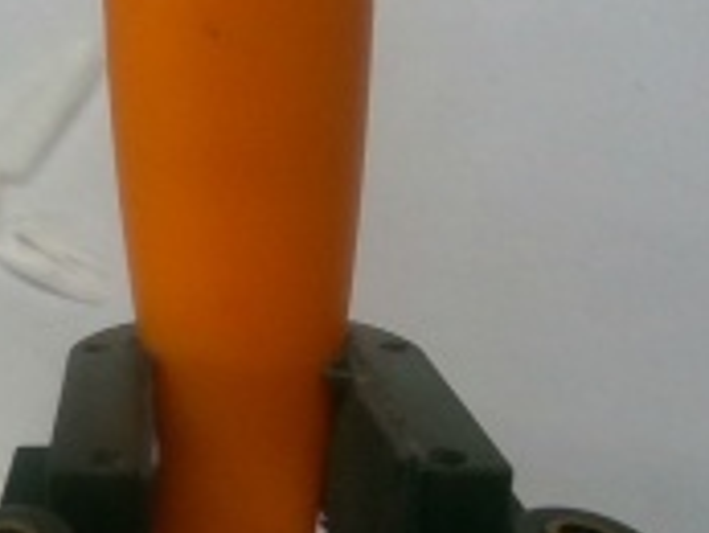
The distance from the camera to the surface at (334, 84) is 8.6 centimeters.
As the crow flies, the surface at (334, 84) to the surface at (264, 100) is 0.7 centimeters.
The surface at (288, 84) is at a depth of 8.3 centimeters.
